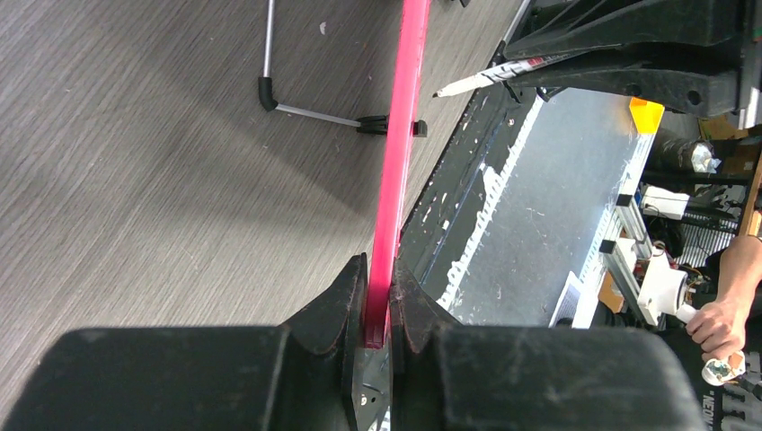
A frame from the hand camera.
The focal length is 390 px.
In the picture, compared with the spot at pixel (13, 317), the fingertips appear higher.
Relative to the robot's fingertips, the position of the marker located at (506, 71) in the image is higher.
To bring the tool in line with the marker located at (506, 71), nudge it right.
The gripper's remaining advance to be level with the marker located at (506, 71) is 15.1 cm.
